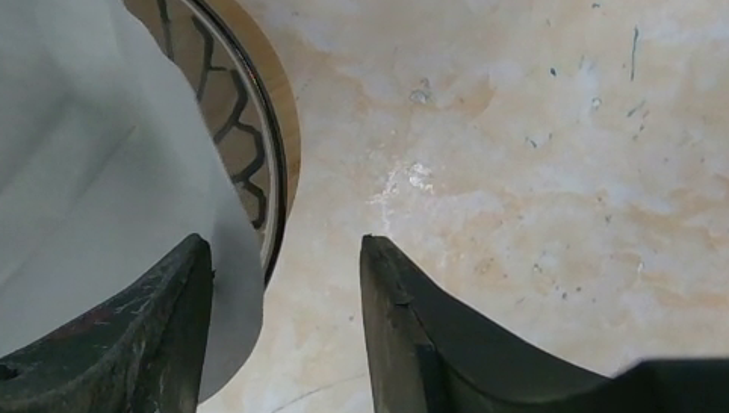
What distance separates the spot at (542, 412) from the camera? I need it in mm.
=> 45 mm
How far is the spot at (728, 274) from me, looking through this camera? I need it in mm.
=> 343 mm
If you measured straight from the spot at (549, 321) to the spot at (728, 274) with a ruler, what would you get? I need it in mm.
=> 92 mm
